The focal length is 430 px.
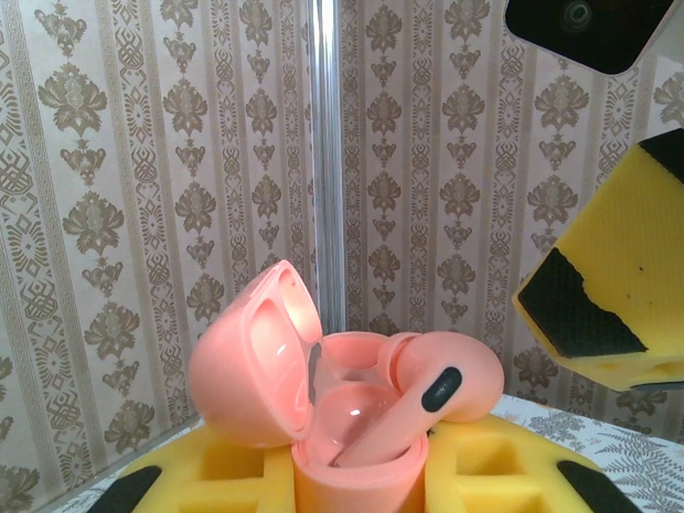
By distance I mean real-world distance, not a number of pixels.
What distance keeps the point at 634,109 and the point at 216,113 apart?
562 mm

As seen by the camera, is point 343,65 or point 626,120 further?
point 343,65

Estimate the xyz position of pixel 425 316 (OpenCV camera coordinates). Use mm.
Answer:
(152, 109, 781)

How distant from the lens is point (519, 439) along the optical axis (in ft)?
0.216

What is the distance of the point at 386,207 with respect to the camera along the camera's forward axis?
780mm

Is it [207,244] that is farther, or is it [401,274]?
[401,274]

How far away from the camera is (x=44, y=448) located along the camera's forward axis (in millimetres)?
485

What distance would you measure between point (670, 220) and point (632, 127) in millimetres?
575

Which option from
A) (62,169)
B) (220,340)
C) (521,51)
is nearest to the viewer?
(220,340)

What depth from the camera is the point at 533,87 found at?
23.68 inches

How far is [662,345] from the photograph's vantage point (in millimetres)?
73

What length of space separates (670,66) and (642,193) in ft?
1.903

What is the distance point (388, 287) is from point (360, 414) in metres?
0.749

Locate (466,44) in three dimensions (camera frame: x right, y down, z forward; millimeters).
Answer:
(188, -320, 643)

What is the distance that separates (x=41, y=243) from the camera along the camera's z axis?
460mm

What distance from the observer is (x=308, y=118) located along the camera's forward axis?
0.785m

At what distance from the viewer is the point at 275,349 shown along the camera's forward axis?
73 mm
